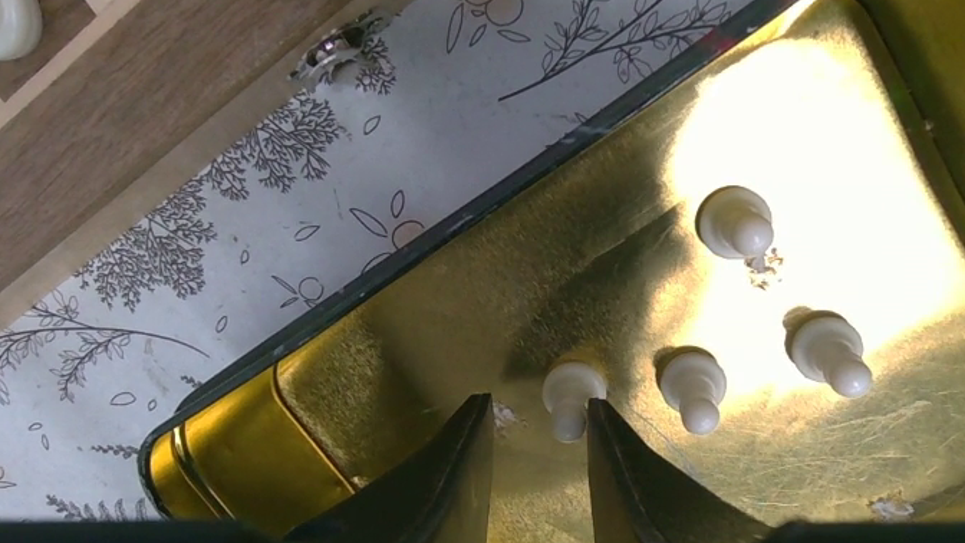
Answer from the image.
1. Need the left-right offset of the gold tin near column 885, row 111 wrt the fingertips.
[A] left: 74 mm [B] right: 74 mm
[B]
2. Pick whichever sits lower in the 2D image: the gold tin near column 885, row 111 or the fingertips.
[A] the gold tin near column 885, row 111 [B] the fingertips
[B]
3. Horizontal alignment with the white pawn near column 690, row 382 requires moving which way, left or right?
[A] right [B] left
[A]
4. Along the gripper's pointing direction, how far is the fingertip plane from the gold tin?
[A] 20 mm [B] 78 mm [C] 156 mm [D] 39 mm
[D]
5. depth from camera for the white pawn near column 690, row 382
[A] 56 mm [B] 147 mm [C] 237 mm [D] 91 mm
[B]
